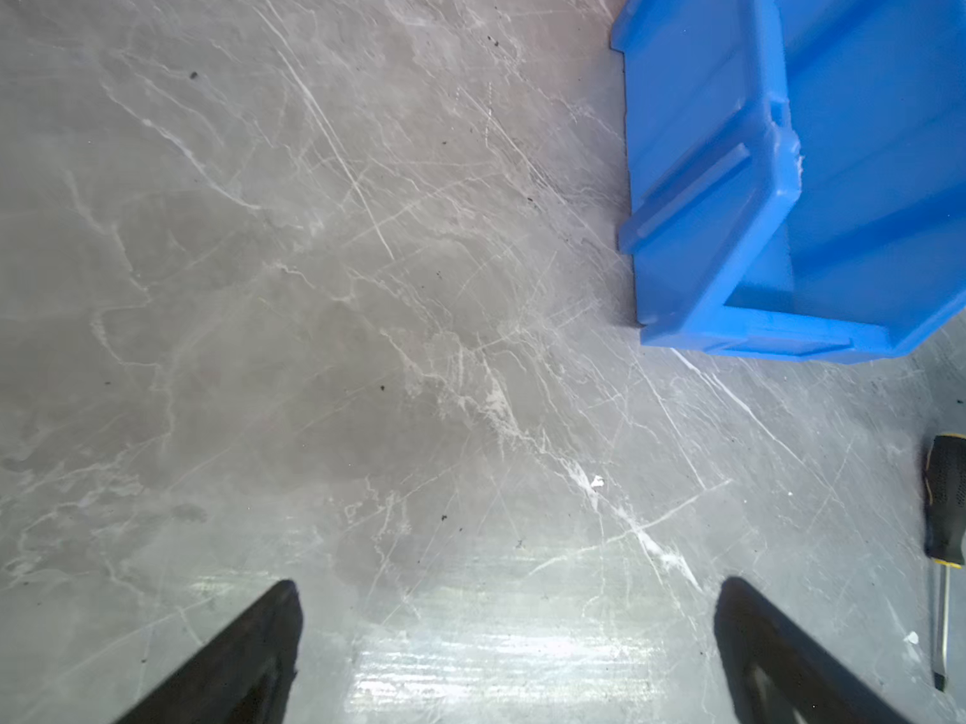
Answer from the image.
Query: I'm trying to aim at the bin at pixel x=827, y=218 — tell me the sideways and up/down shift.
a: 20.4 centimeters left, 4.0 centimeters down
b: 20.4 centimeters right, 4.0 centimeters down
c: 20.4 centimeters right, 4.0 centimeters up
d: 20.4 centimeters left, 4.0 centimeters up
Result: c
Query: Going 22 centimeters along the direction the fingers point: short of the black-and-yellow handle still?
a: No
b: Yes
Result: a
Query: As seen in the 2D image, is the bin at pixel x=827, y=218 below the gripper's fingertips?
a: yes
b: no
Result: b
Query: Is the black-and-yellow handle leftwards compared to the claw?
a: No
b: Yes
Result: a
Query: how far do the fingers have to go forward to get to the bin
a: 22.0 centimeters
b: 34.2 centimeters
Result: a
